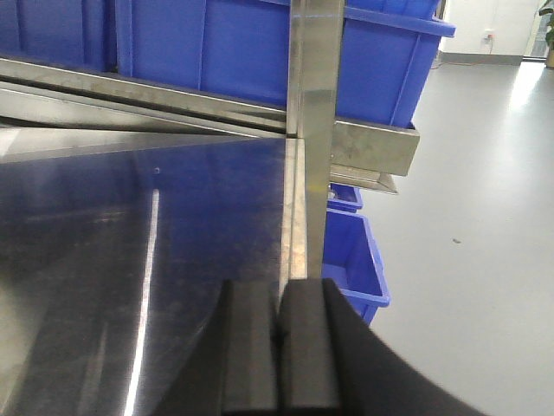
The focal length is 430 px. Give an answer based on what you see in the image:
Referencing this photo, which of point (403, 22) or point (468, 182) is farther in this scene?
point (468, 182)

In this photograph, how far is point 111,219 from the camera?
391 millimetres

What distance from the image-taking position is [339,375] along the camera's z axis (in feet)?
0.26

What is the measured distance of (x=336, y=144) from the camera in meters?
0.63

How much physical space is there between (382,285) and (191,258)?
32.39 inches

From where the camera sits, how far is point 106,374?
0.25 meters

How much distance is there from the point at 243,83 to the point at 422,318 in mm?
1018

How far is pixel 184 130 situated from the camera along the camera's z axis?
608mm

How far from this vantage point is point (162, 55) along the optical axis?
2.047 feet

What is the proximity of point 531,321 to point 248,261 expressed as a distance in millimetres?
1369

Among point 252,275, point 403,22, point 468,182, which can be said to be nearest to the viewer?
point 252,275

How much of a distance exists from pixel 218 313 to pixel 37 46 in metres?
0.72

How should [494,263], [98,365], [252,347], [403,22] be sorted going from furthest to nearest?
[494,263]
[403,22]
[98,365]
[252,347]

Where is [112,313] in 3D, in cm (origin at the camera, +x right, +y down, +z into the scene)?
(-11.0, 8.0, 29.0)

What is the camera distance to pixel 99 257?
34.2 centimetres

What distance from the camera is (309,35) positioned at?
52.9 cm

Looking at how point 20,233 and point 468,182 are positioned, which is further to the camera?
point 468,182

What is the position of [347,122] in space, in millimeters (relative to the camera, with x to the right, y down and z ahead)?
(103, -103, 620)

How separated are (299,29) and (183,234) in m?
0.31

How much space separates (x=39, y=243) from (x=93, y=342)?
0.13 meters

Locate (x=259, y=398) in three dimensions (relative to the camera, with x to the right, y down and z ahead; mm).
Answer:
(-3, 36, 77)

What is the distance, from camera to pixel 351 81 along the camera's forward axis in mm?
610

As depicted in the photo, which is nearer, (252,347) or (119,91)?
(252,347)
